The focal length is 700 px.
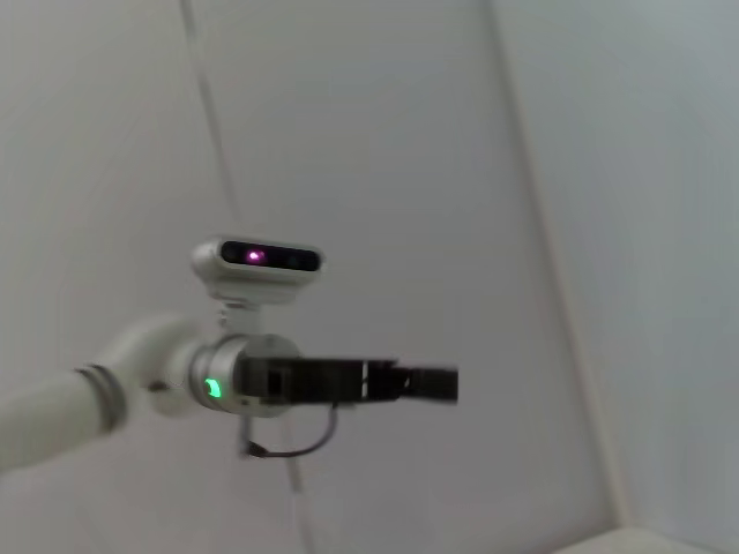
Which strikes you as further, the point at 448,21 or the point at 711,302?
the point at 448,21

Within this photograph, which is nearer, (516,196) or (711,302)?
(711,302)

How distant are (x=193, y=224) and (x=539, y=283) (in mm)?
476

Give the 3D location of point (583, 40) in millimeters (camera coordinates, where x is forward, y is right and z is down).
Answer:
(856, 250, -289)

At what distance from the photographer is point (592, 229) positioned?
89.5 centimetres

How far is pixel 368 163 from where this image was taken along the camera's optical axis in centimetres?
94.6

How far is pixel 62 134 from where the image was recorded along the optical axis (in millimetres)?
848

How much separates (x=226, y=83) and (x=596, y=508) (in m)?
0.75

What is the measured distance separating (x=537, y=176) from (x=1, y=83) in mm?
691

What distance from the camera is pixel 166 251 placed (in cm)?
86.3

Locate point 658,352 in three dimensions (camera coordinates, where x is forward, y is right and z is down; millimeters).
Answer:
(824, 329, 87)

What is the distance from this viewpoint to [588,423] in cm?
96.5

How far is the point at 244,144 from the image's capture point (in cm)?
90.5

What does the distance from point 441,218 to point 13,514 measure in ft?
2.06

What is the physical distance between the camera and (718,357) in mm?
744

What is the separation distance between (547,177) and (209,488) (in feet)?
1.96

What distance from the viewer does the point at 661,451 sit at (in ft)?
2.79

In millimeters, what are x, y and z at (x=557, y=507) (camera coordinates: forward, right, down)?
(948, 242, 308)

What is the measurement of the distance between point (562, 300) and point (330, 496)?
0.41 m

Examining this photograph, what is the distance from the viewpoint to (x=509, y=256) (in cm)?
98.1
